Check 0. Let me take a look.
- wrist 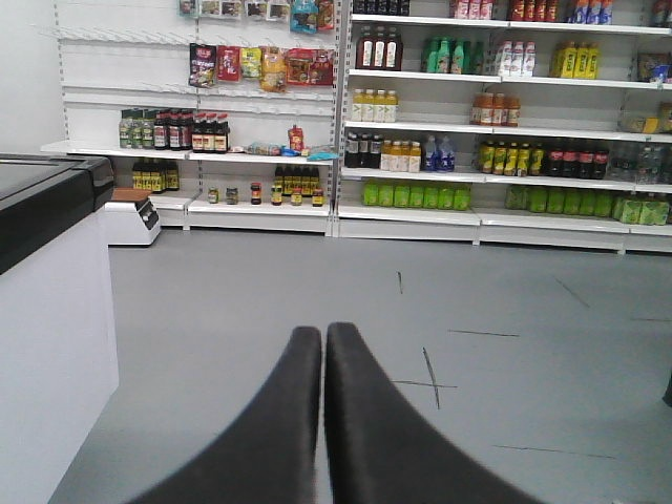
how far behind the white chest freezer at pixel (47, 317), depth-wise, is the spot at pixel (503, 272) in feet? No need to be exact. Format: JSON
{"value_ft": 7}

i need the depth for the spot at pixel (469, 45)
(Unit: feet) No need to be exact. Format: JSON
{"value_ft": 10}

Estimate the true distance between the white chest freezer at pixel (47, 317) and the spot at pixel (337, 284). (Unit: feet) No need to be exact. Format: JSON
{"value_ft": 6}

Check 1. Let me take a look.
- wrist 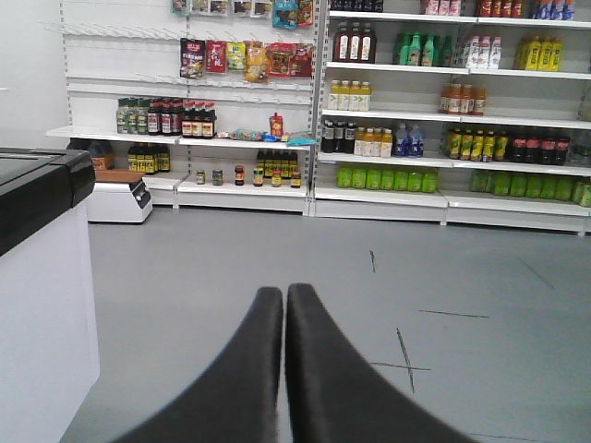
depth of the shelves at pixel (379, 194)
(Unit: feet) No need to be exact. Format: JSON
{"value_ft": 10}

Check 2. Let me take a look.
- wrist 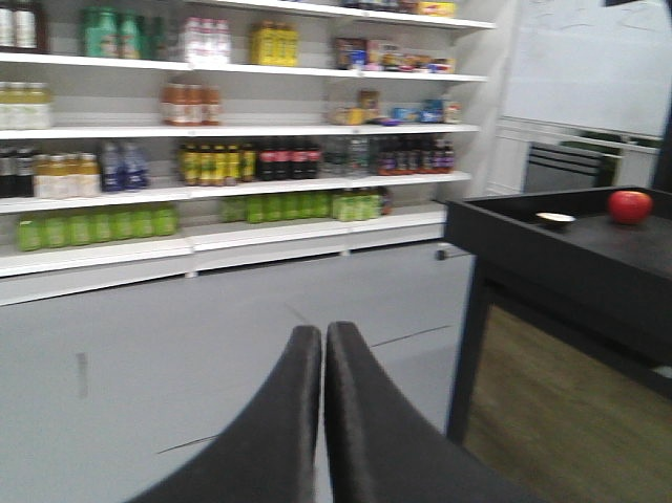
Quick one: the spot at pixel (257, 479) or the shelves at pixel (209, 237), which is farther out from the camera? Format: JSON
{"value": "shelves at pixel (209, 237)"}

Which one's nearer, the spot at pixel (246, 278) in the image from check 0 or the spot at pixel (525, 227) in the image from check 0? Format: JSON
{"value": "spot at pixel (246, 278) in the image from check 0"}

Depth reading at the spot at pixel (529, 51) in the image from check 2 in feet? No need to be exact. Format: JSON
{"value_ft": 9}

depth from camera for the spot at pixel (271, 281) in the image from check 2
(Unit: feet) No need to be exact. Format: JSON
{"value_ft": 8}

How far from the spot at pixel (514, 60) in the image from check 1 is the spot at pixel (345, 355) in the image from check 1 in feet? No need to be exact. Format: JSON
{"value_ft": 11}

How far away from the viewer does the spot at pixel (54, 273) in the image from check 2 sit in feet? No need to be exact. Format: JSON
{"value_ft": 7}

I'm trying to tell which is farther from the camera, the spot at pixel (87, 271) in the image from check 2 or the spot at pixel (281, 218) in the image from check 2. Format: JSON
{"value": "spot at pixel (281, 218) in the image from check 2"}

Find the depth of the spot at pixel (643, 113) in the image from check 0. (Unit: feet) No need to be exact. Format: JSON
{"value_ft": 11}

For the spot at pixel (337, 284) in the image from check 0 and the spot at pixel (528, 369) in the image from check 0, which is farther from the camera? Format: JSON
{"value": "spot at pixel (337, 284) in the image from check 0"}

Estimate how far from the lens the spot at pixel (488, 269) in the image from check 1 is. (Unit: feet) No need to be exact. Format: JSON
{"value_ft": 8}

